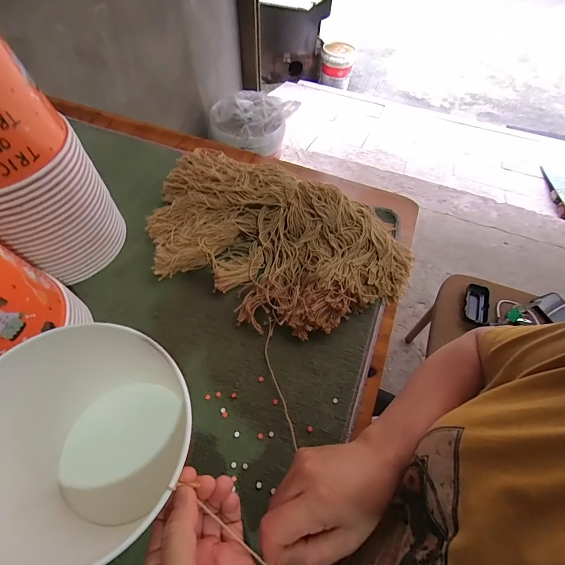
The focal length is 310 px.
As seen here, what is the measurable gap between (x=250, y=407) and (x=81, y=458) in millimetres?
170

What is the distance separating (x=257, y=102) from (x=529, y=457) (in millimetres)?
1306

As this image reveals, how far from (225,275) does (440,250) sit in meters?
1.234

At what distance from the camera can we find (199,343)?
15.57 inches

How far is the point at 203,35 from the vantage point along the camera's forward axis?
3.841 ft

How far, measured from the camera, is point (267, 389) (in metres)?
0.370

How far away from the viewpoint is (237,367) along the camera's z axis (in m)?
0.383

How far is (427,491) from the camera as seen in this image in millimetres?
234

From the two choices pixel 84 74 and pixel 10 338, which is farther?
pixel 84 74

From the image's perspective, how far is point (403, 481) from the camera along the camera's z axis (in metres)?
0.257

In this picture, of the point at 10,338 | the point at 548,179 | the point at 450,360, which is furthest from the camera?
the point at 548,179

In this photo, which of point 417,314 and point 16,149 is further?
point 417,314

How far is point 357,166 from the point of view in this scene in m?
1.634

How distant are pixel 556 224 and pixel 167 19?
183.8 cm

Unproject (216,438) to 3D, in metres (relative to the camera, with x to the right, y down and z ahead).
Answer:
(-0.073, 0.171, 0.343)

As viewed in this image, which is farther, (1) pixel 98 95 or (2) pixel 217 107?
(2) pixel 217 107

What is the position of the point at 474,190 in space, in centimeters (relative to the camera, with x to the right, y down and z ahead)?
(113.9, -54.6, 185.2)

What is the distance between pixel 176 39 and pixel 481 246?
1.445 m

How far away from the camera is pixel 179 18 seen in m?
1.035

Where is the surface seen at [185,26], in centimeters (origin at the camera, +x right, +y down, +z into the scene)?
(-33.2, -87.7, 107.2)

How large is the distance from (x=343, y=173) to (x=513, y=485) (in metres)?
1.617

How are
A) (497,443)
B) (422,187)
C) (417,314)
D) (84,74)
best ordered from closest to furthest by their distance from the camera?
(497,443) → (84,74) → (417,314) → (422,187)

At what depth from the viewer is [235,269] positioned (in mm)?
447
